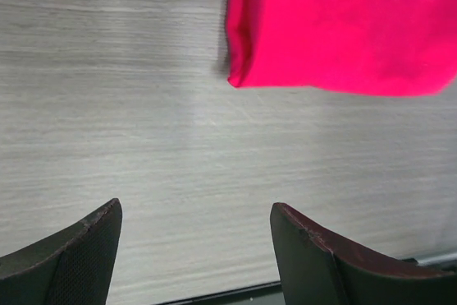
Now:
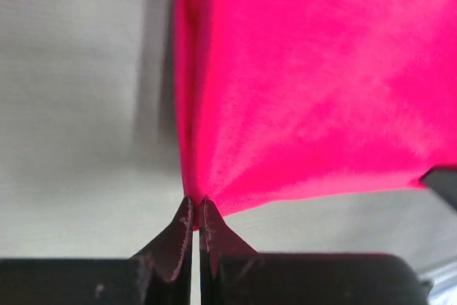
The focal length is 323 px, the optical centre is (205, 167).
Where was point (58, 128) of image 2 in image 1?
[171, 107]
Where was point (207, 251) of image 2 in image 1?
on the gripper
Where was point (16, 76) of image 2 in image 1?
[151, 78]
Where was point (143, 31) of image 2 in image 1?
[218, 47]
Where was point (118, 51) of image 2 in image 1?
[204, 60]
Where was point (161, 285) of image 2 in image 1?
on the gripper
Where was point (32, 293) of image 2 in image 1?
on the gripper
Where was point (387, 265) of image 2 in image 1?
on the gripper
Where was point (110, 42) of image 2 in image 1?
[199, 55]
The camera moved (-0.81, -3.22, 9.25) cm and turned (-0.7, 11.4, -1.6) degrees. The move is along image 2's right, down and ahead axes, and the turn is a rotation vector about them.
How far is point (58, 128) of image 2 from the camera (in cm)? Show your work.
In image 1: (171, 107)
Lens distortion: small
Without the rotation = (171, 107) rotated by (0.7, -11.4, 1.6) degrees = (105, 98)
Shift in x = 105 - 58 = 47 px
Pixels from centre = 105 - 205 = -100 px
Depth = (focal length * move right - pixels from centre * move ahead) / shift = (323 * (-0.81) - (-100) * 9.25) / 47 = (-261.63 - (-925)) / 47 = 663.37 / 47 = 14.1 cm
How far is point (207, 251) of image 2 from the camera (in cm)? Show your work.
In image 1: it moves with the camera, so can't triangulate
Estimated depth: about 8.7 cm
